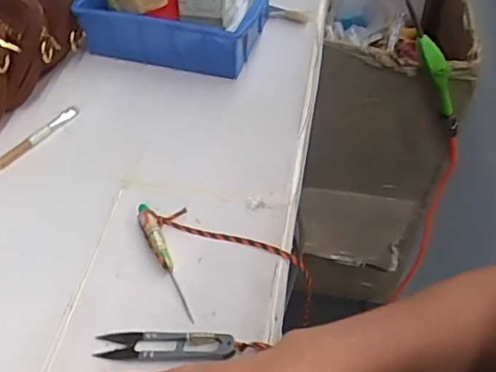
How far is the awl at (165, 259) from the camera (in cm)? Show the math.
Opposite edges: (153, 211), (191, 323)
True span ≈ 9.6 cm
Span in pixels = √((191 − 153)² + (323 − 211)²) = 118 px
Focal length ≈ 560 px
Depth = focal length × true span / span in pixels = 560 × 9.6 / 118 = 45.6 cm
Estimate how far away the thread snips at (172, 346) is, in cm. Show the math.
Opposite edges: (94, 353), (235, 353)
True span ≈ 10.3 cm
Span in pixels = 235 − 94 = 141 px
Depth = focal length × true span / span in pixels = 560 × 10.3 / 141 = 40.9 cm
